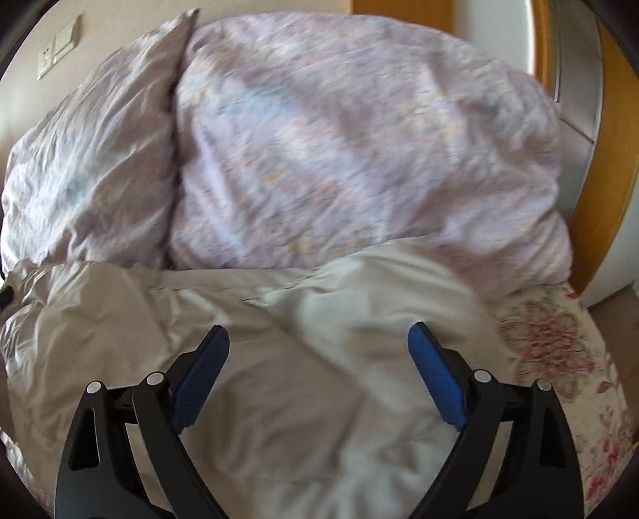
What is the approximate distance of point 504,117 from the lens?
0.170 m

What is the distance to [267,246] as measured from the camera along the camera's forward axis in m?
0.213

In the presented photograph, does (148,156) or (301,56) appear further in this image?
(148,156)

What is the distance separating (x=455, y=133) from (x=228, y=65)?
0.702 feet

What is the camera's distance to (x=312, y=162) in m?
0.184

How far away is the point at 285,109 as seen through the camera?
170 millimetres

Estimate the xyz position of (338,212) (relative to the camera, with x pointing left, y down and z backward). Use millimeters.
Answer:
(-16, -38, -199)

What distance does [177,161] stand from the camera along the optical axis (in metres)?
0.219

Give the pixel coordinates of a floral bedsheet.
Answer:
(559, 351)

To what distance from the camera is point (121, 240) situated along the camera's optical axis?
0.200 meters

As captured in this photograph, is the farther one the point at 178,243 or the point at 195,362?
the point at 178,243

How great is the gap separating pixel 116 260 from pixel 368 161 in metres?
0.268

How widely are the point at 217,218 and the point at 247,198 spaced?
3.7cm

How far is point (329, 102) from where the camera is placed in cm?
16.8

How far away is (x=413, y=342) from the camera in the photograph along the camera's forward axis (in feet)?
0.341

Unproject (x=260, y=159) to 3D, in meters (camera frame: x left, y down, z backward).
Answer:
(0.049, -0.083, -0.191)

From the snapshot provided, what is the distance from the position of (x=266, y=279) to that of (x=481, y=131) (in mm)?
234

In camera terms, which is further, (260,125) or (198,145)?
(198,145)
